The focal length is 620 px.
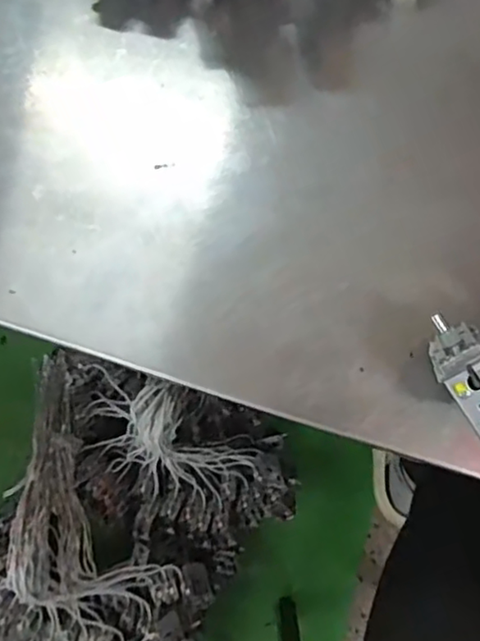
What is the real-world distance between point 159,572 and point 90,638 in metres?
0.114

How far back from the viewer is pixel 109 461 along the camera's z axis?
2.927 feet

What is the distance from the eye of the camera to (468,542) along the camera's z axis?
1.544 feet

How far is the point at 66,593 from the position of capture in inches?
31.80

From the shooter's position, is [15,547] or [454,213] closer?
[454,213]

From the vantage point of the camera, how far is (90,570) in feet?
2.720

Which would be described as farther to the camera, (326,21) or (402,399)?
(326,21)

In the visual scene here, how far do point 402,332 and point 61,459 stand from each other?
61.5cm

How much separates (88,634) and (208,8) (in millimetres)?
776

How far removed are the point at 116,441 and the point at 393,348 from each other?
2.142 ft

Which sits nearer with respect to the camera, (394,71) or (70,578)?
(394,71)

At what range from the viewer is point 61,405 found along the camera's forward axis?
0.820 metres

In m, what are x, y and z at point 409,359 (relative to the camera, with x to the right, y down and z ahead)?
(0.083, 0.018, 0.304)

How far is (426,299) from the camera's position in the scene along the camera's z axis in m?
0.307

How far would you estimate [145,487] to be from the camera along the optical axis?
34.87 inches

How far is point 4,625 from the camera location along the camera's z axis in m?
0.850

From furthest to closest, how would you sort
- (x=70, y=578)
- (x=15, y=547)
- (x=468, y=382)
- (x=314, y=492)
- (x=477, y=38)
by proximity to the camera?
(x=314, y=492) → (x=70, y=578) → (x=15, y=547) → (x=477, y=38) → (x=468, y=382)

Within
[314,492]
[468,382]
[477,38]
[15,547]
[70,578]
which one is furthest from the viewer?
[314,492]

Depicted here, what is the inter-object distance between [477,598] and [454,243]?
28.6cm

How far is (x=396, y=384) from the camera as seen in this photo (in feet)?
0.996

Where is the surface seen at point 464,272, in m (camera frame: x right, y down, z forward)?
(0.111, -0.024, 0.303)

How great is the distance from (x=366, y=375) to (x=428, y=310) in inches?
1.75

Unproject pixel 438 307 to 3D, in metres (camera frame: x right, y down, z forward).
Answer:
(0.098, -0.007, 0.303)
